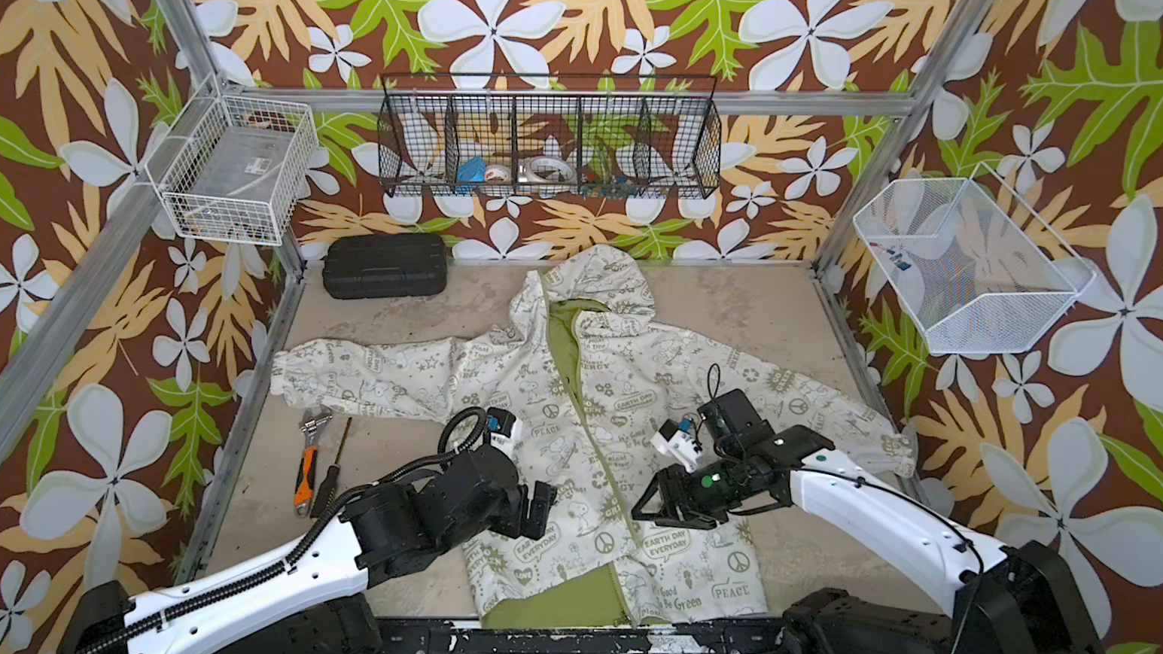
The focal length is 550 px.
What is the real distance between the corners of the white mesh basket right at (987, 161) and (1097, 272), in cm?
23.5
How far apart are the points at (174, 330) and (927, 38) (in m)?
1.28
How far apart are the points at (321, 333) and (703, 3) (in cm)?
89.9
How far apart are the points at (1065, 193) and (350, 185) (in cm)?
112.2
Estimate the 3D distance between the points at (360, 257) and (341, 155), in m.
0.22
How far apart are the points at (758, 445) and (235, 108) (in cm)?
95.6
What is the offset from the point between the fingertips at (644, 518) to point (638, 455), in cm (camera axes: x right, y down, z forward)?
1.8, -5.6, 13.8
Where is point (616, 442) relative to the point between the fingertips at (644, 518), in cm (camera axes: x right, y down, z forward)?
-1.6, -7.3, 15.8
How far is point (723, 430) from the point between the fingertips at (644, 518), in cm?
19.0
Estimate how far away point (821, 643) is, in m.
0.64
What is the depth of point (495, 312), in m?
1.15
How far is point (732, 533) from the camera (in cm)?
85.0
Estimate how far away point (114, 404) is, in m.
0.73
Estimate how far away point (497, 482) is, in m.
0.55
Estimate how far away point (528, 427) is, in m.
0.97
